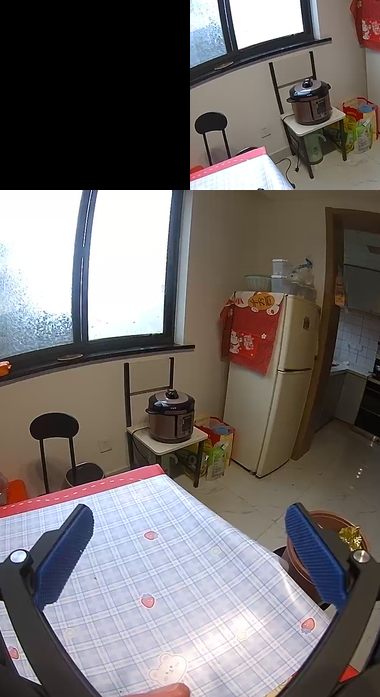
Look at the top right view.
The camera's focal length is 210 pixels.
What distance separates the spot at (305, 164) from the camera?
155 cm
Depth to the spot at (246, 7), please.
154 cm
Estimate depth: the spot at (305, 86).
141 cm
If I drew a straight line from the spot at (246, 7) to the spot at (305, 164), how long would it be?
131 cm
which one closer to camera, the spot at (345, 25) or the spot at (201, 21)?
The spot at (201, 21)
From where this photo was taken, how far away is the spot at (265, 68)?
158 cm
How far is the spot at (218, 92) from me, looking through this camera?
150 cm
